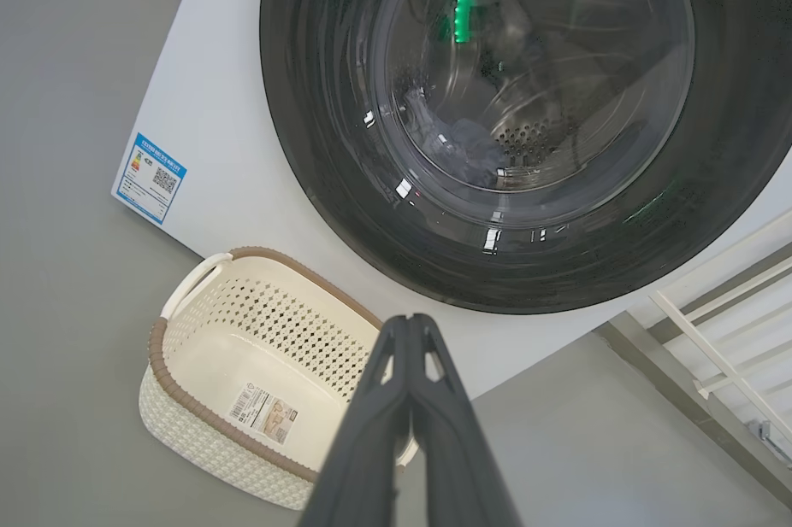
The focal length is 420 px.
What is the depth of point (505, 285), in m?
0.460
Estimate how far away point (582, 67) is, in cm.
39.6
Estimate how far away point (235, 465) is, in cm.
37.2
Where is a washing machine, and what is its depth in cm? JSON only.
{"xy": [496, 130], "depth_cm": 44.9}
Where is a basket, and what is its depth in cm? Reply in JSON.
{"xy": [261, 339], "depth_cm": 56.3}
